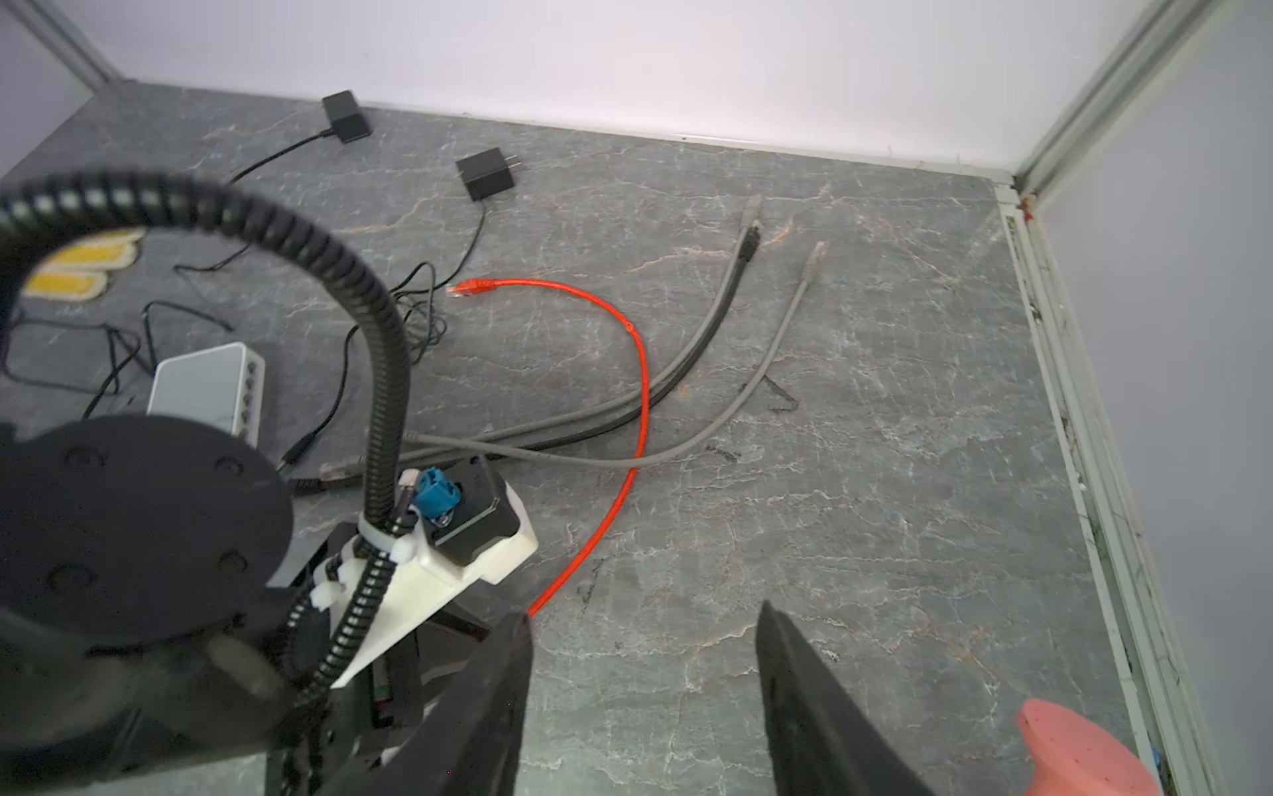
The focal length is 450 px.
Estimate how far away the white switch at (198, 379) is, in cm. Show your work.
Real size: about 8.6 cm
Edges: (157, 367), (263, 399)
Apparent size = sqrt((263 - 157)^2 + (399 - 367)^2) = 111 px
Depth = focal length * real size / apparent size = 450 * 8.6 / 111 = 34.9 cm
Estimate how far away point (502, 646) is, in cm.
7.9
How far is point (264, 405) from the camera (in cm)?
37.7
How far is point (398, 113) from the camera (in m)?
0.548
